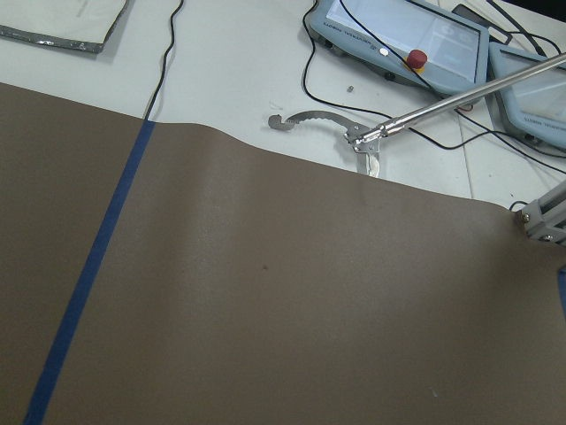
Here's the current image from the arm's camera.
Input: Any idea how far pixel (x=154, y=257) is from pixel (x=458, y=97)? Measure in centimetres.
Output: approximately 50.3 cm
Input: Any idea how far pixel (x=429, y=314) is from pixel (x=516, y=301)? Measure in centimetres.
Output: approximately 9.0 cm
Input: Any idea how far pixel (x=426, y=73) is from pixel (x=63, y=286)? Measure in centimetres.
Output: approximately 57.8 cm
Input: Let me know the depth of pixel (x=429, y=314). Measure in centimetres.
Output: approximately 33.0 cm
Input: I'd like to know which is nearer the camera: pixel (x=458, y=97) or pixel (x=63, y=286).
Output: pixel (x=63, y=286)
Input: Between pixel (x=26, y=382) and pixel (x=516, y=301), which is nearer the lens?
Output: pixel (x=26, y=382)
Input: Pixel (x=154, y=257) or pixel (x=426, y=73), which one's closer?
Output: pixel (x=154, y=257)
